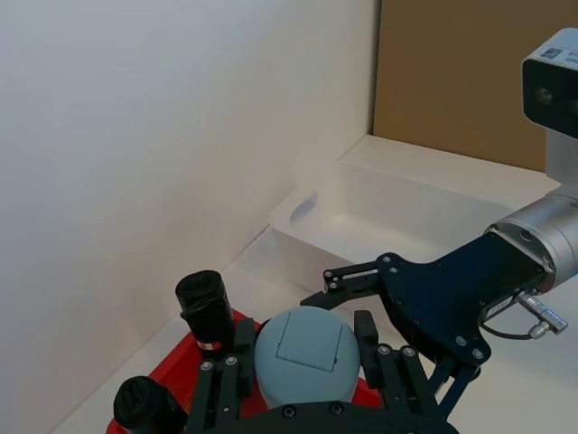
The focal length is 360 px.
estimated 3D distance, the white box near (361, 212) to the spot at pixel (396, 93) ... 13.6 inches
estimated 3D distance, the spot at pixel (49, 398) to the spot at pixel (387, 288) ... 16.4 inches
estimated 3D distance, the spot at pixel (229, 166) to the spot at pixel (311, 363) ... 16.2 inches
estimated 3D distance, the spot at pixel (360, 145) to the spot at pixel (178, 33) ... 22.0 inches
